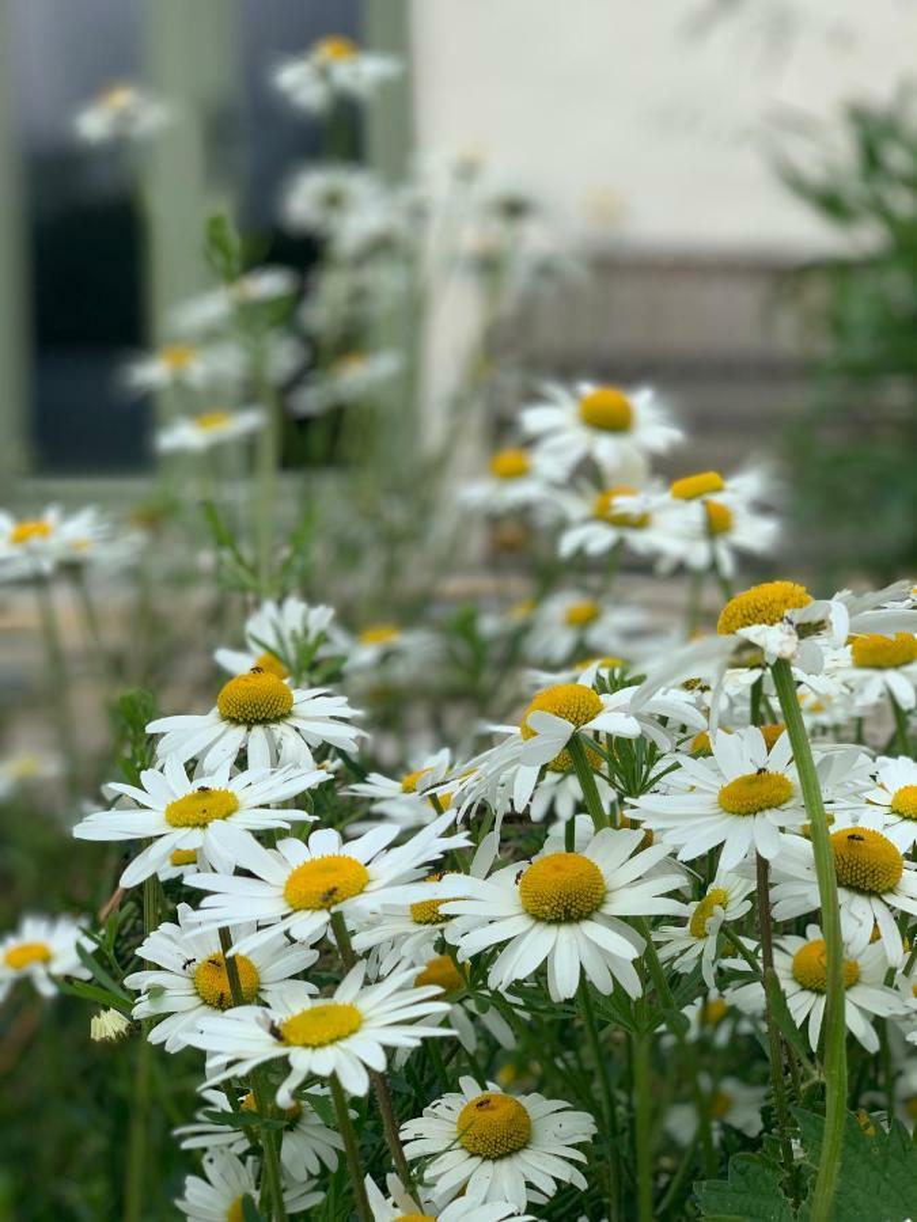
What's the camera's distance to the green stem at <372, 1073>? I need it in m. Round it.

0.53

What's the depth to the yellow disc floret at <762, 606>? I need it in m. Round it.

0.52

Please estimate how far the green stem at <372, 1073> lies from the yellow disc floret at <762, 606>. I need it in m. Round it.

0.13

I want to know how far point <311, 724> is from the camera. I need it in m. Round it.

0.60

